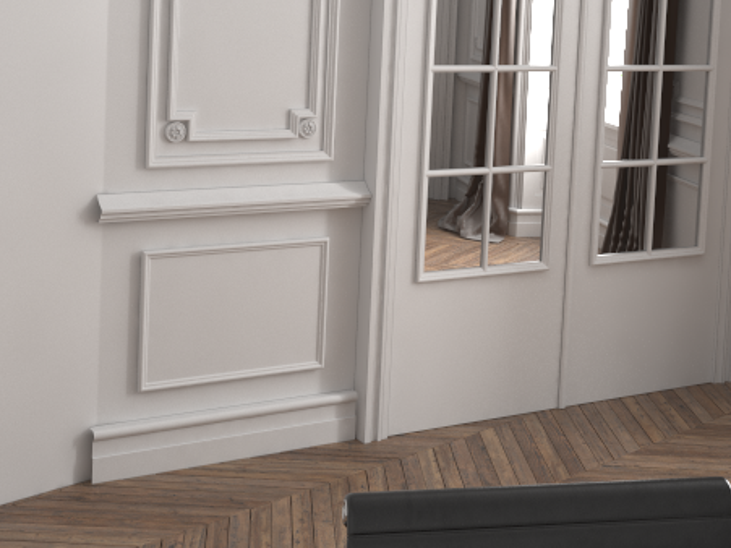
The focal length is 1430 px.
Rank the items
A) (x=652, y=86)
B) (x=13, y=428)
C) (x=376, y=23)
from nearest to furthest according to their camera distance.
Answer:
1. (x=13, y=428)
2. (x=376, y=23)
3. (x=652, y=86)

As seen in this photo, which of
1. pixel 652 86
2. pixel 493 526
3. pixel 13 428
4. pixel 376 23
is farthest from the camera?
pixel 652 86

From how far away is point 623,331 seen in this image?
16.6ft

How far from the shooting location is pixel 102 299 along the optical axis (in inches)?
164

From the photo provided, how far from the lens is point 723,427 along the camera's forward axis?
4.83 meters

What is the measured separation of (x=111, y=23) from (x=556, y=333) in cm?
187

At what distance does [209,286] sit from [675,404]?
177cm

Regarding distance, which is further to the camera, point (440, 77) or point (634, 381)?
point (634, 381)

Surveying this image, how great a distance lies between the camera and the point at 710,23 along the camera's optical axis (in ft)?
16.3

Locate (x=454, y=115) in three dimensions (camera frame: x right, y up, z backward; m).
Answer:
(0.28, 0.50, -4.53)

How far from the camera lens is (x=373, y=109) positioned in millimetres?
4393

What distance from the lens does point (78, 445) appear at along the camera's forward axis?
4209mm

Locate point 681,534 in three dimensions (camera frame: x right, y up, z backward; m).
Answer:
(0.38, -0.31, -1.73)

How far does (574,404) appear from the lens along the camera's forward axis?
16.5 ft

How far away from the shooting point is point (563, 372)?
4951 millimetres

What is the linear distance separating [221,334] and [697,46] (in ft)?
6.46

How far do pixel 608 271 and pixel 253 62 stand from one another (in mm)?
1526

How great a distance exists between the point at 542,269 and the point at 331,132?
92 cm

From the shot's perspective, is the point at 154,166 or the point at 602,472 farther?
the point at 602,472

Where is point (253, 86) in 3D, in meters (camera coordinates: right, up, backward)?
(-0.33, 0.55, -4.23)

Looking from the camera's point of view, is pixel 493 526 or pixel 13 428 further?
pixel 13 428

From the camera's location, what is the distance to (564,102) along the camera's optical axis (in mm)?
4725

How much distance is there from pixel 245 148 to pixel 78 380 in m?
0.80
